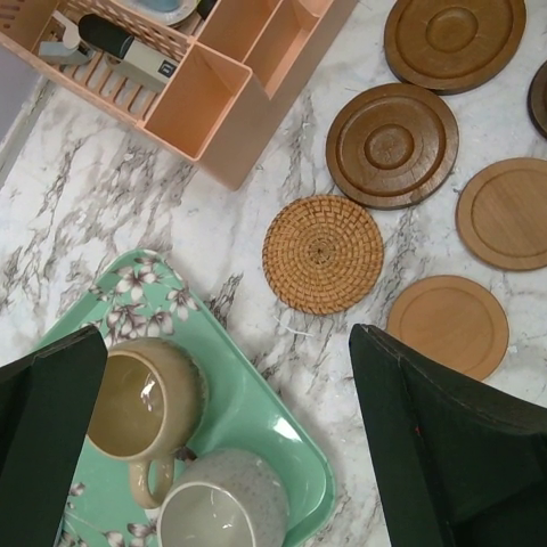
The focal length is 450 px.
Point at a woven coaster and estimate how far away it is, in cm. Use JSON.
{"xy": [324, 244], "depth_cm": 39.4}
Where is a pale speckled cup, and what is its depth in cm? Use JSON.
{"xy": [227, 515], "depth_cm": 38.5}
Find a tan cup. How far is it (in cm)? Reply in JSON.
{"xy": [148, 407], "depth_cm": 42.0}
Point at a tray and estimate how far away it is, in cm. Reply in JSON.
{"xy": [150, 299], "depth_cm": 44.8}
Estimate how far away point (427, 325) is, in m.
0.36
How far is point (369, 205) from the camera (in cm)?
38.1
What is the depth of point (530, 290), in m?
0.34
